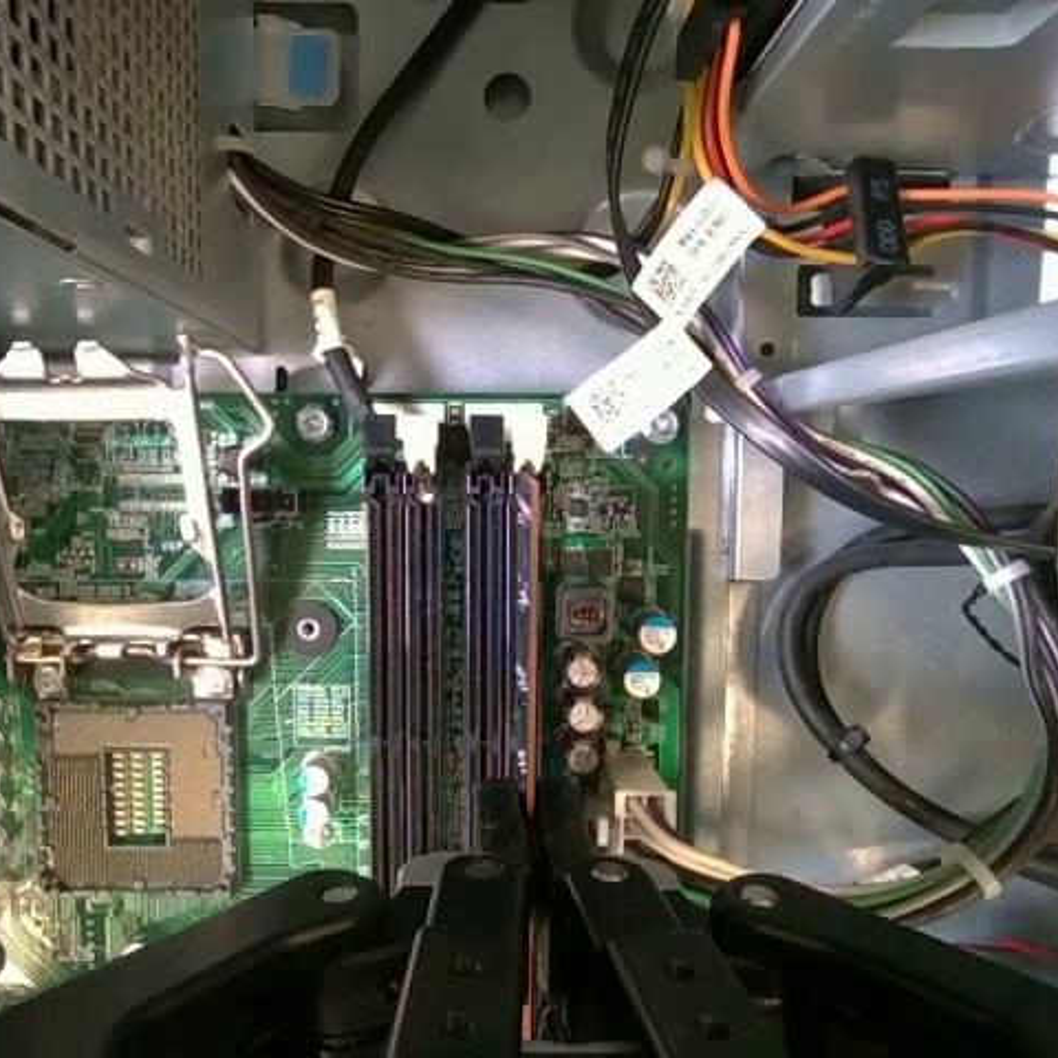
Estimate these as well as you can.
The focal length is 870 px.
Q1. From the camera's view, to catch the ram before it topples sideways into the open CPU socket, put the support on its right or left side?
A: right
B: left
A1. B

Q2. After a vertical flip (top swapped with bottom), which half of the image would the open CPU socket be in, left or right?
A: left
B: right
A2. A

